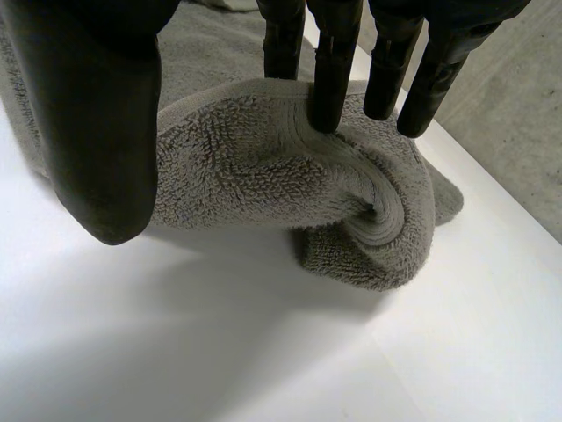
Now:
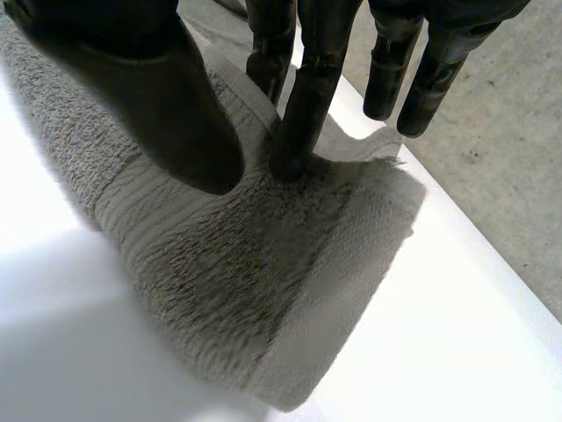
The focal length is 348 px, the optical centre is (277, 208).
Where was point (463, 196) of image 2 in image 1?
[549, 217]
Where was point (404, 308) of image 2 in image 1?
[499, 345]
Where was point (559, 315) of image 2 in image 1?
out of view
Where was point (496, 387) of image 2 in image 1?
out of view
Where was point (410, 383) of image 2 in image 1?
out of view
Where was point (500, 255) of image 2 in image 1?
out of view
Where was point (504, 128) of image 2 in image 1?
out of view
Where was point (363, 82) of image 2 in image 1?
hidden
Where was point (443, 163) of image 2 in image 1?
[525, 182]
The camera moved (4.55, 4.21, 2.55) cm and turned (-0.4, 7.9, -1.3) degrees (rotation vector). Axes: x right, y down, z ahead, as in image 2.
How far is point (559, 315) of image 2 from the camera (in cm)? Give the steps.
Match in image 1: out of view, so can't triangulate
Depth ≈ 52.9 cm
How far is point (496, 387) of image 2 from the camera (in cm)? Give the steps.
Match in image 1: out of view, so can't triangulate
Depth ≈ 37.7 cm
